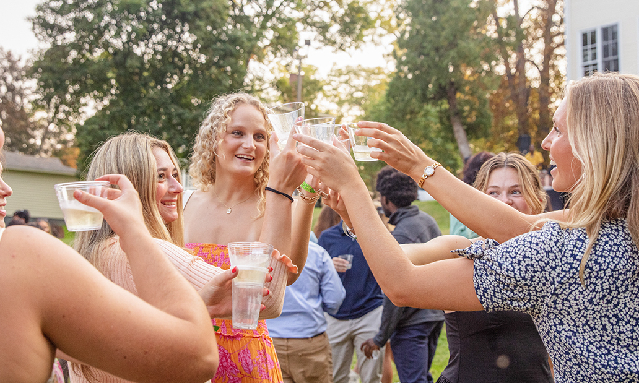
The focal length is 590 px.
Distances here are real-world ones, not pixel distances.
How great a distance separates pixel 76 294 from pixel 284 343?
4.01m

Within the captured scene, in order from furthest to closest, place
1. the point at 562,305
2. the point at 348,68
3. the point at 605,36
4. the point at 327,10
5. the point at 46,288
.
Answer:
1. the point at 348,68
2. the point at 327,10
3. the point at 605,36
4. the point at 562,305
5. the point at 46,288

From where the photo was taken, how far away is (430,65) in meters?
27.7

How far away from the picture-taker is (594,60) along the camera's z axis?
2165 cm

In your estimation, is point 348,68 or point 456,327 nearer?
point 456,327

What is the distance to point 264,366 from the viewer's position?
2.89 meters

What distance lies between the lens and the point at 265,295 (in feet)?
7.96

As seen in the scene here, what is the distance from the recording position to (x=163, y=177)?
9.56ft

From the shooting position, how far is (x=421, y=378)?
213 inches

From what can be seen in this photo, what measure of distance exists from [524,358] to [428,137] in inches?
1079

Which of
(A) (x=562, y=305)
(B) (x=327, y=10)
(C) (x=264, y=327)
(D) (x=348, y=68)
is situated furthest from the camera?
(D) (x=348, y=68)

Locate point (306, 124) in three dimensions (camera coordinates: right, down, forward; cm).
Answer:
(-5, -26, 233)

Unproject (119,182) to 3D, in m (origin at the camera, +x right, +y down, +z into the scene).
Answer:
(-0.57, -0.03, 1.70)

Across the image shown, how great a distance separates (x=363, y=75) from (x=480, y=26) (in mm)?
12131

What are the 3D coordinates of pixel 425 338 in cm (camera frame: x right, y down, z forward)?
(99, 137, 554)

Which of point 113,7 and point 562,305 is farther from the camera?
point 113,7

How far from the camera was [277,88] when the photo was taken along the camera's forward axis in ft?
87.1

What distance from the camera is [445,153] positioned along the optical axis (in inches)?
1195

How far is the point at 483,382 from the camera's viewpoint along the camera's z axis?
2.89 meters

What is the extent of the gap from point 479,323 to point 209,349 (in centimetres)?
187

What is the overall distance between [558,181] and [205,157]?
2.05m

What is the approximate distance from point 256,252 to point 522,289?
878 millimetres

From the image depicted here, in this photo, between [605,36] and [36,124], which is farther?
[36,124]
